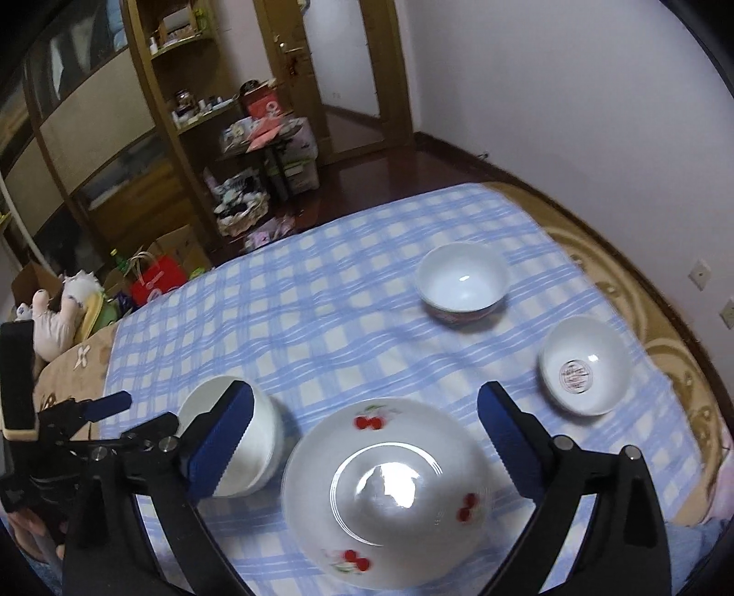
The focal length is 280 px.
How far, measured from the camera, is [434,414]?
24.3 centimetres

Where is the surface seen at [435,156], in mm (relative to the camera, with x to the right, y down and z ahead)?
(507, -1081, 1825)

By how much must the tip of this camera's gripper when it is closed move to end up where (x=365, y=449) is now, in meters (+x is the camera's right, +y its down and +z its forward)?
(-0.001, 0.107, 0.124)

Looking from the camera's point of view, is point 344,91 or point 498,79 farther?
point 344,91

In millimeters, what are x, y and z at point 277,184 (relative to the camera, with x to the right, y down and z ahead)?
(-503, -679, 1460)

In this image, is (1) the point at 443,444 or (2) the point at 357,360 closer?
(1) the point at 443,444

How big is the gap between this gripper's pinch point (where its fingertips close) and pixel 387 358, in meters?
0.191

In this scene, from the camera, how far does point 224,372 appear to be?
0.348 meters

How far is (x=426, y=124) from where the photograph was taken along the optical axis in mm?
1792

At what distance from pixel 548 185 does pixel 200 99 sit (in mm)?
1799

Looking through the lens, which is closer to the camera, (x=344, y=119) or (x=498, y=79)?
(x=498, y=79)

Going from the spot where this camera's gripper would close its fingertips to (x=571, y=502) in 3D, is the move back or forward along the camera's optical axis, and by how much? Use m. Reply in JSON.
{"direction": "back", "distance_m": 0.089}

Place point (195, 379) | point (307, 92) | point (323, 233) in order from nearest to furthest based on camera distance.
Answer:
point (195, 379)
point (323, 233)
point (307, 92)

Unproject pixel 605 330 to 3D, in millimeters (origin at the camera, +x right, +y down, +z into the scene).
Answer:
(265, 30, 230)

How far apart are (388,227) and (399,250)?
2.48 inches

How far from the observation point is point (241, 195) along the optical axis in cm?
121.5

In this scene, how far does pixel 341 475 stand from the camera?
0.240 meters

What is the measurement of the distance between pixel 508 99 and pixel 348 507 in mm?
1612

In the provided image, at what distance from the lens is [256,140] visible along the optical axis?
0.961 m

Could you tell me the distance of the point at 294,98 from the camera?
4.699 ft

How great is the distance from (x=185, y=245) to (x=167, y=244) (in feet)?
0.530

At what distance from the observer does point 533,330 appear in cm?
30.3

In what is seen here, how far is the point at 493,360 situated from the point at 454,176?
159.8cm

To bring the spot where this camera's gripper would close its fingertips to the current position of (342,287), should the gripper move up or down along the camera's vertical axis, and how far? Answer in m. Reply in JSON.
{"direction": "up", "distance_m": 0.061}

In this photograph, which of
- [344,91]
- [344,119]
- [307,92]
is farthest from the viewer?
[344,119]

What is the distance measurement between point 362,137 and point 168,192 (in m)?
1.453

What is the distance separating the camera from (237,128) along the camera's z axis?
3.382 ft
